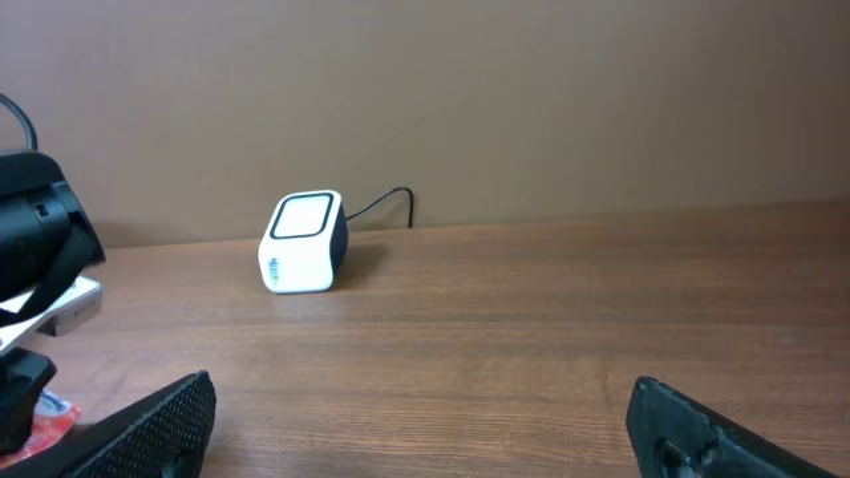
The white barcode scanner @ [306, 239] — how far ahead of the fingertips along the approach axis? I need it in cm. 38.5 cm.
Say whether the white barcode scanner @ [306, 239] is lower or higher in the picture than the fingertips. Higher.
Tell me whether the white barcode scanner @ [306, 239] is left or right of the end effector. Left.
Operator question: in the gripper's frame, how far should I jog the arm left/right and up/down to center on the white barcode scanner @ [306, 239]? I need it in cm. 13.7 cm left and 14.0 cm down.
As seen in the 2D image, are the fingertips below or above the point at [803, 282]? Below.
